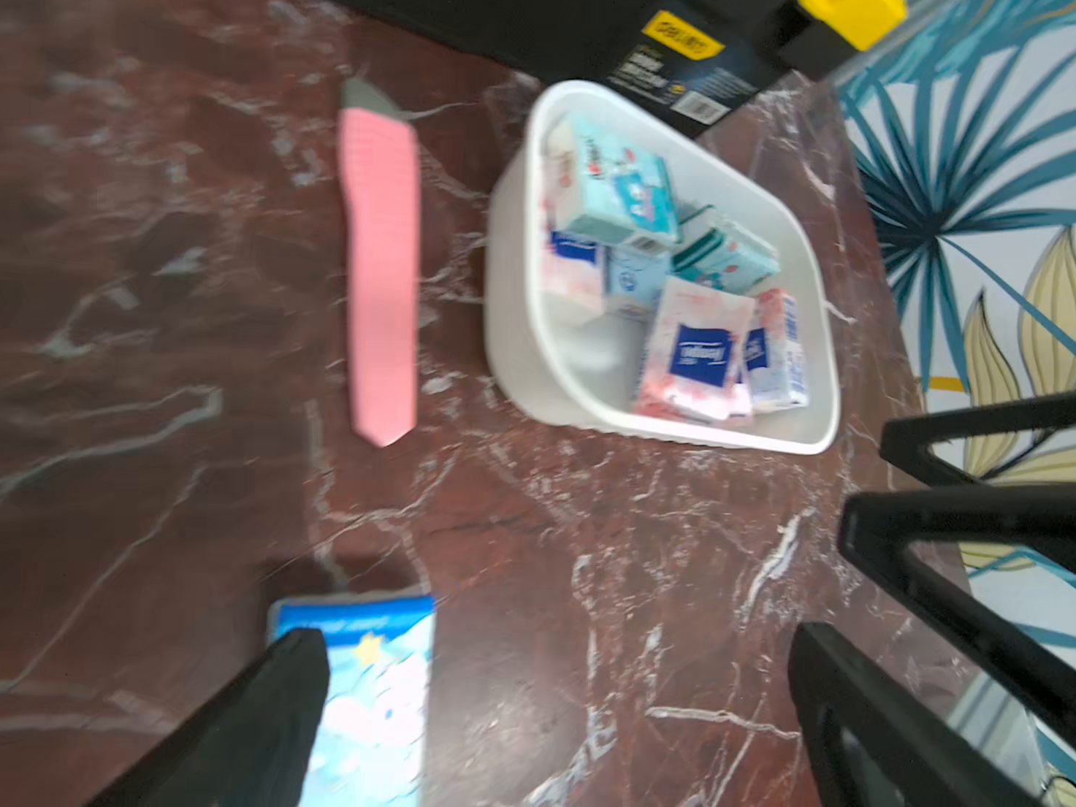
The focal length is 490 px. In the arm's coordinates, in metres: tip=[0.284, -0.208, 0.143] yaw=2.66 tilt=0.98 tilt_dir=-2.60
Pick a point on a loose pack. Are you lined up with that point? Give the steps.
Loose pack: pixel (372, 697)
Where the gripper would land if lowered vertically: (379, 598)
Error right in the image ≈ 0.000 m
Error up in the image ≈ -0.028 m
Image right, in the arm's axes = (cos(yaw), sin(yaw)) = (cos(2.66), sin(2.66)) = (-0.886, 0.463)
Image up, in the arm's axes = (-sin(yaw), cos(yaw)) = (-0.463, -0.886)
Move = error right * image right + error up * image up = 0.000 * (-0.886, 0.463) + (-0.028) * (-0.463, -0.886) = (0.013, 0.025) m
Target = tip + move = (0.284, -0.208) + (0.013, 0.025) = (0.297, -0.183) m
Distance to move = sqrt(0.013^2 + 0.025^2) = 0.028 m
Lined up (within 0.02 m)? 0.028 >= 0.02, so no
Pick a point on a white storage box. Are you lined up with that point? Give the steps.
White storage box: pixel (511, 234)
Where the gripper would land if lowered vertically: (379, 598)
Error right in the image ≈ 0.034 m
Error up in the image ≈ 0.138 m
Image right, in the arm's axes = (cos(yaw), sin(yaw)) = (cos(2.66), sin(2.66)) = (-0.886, 0.463)
Image up, in the arm's axes = (-sin(yaw), cos(yaw)) = (-0.463, -0.886)
Move = error right * image right + error up * image up = 0.034 * (-0.886, 0.463) + 0.138 * (-0.463, -0.886) = (-0.094, -0.107) m
Target = tip + move = (0.284, -0.208) + (-0.094, -0.107) = (0.190, -0.315) m
Distance to move = sqrt((-0.094)^2 + (-0.107)^2) = 0.142 m
Lined up (within 0.02 m)? 0.142 >= 0.02, so no
